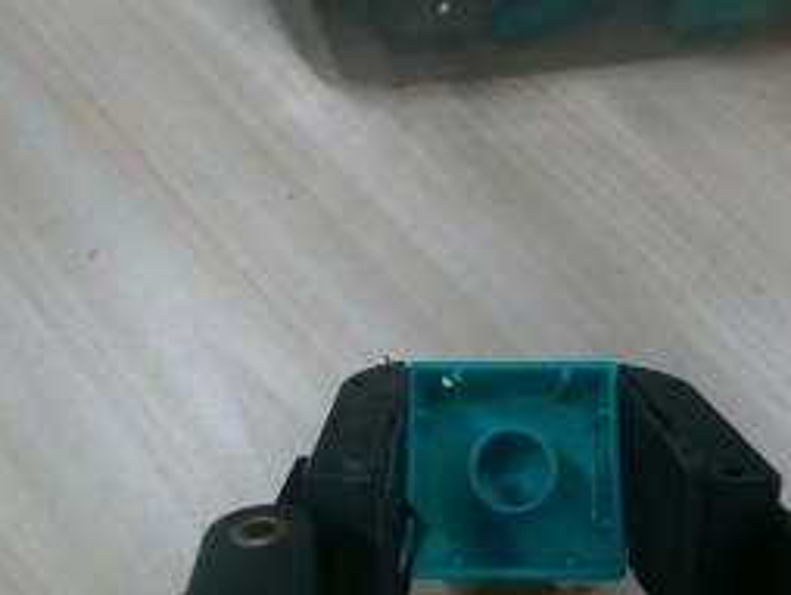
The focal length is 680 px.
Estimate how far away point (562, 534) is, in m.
0.09
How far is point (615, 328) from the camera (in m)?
0.13
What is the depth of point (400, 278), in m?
0.13
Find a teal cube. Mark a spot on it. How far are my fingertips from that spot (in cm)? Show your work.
Where the fingertips would meet: pixel (507, 412), depth ~ 11.2 cm
Teal cube: pixel (512, 425), depth ~ 9.0 cm
Ahead = object depth - fingertip depth = 9.0 - 11.2 = -2.2 cm
Right of the fingertips ~ -0.1 cm
Down from the fingertips ~ 0.0 cm
Distance = sqrt(ahead**2 + right**2 + down**2) = sqrt((-2.2)**2 + (-0.1)**2 + 0.0**2) = 2.2 cm
